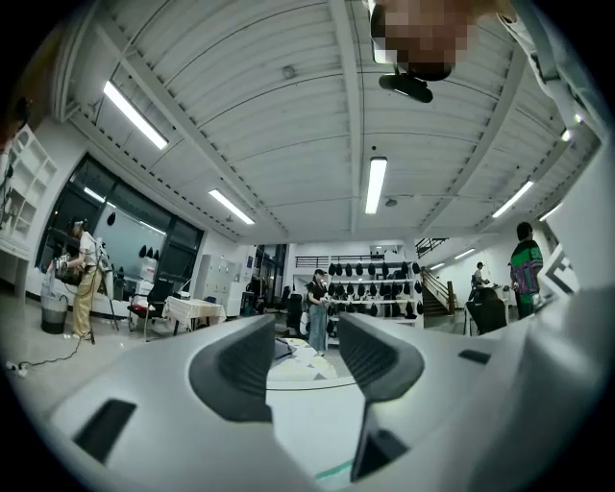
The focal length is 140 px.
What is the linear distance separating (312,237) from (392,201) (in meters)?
2.38

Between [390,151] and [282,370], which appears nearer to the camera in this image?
[282,370]

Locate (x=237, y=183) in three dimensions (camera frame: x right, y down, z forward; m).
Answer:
(-1.194, -1.053, 2.199)

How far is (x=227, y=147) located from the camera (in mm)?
1650

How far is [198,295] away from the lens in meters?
2.82

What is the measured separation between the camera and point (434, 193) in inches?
84.83

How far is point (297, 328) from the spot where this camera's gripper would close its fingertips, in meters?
3.35

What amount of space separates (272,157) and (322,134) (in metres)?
0.77

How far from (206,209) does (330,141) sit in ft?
10.58

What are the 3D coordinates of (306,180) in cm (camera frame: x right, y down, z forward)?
(-4.4, -107.7, 227.3)

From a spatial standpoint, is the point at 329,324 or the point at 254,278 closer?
the point at 329,324

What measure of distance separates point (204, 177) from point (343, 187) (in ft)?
8.21

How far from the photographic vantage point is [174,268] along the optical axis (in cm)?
265.9

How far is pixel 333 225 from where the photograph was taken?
3.68 m

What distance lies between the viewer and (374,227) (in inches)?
141.61

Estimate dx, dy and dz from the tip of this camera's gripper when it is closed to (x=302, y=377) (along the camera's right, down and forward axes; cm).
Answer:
(-4.0, 60.0, 46.2)

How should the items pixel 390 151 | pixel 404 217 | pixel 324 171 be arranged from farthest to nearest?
pixel 404 217 → pixel 324 171 → pixel 390 151

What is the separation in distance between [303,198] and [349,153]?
124.0 cm

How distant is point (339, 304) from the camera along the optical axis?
280.2cm

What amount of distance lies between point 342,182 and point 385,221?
1.75m

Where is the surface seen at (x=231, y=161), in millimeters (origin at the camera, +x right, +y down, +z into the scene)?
(-1188, -1282, 1893)

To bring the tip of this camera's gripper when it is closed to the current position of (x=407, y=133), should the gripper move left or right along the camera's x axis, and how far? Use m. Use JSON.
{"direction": "right", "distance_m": 1.199}

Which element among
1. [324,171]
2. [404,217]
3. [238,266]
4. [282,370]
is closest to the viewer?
[282,370]

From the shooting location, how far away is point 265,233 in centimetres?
424.0

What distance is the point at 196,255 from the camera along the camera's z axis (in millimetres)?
3273

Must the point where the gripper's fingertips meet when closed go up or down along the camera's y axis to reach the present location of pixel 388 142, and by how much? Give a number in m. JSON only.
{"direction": "up", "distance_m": 1.364}

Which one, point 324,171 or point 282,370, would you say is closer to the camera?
point 282,370
